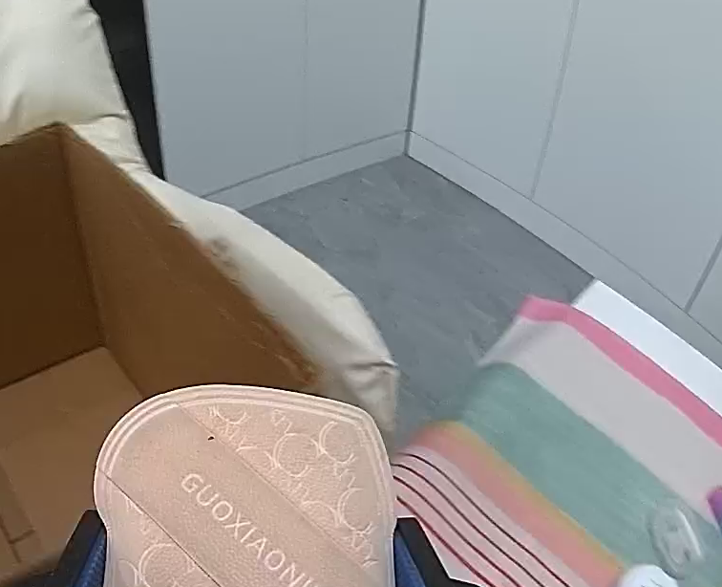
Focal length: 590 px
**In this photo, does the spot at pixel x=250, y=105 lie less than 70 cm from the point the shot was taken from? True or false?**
False.

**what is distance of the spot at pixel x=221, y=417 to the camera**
Measured from the camera, the spot at pixel x=221, y=417 is 11.0 cm away.

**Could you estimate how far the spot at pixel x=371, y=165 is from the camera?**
By my estimate, the spot at pixel x=371, y=165 is 163.5 cm from the camera.

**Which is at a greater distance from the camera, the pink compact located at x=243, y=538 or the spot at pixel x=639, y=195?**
Given the pink compact located at x=243, y=538 and the spot at pixel x=639, y=195, the farther one from the lens is the spot at pixel x=639, y=195.

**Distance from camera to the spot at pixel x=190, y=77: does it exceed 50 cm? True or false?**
True.

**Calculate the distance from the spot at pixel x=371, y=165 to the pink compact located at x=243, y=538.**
The vector from the spot at pixel x=371, y=165 to the pink compact located at x=243, y=538 has a length of 158.8 cm.

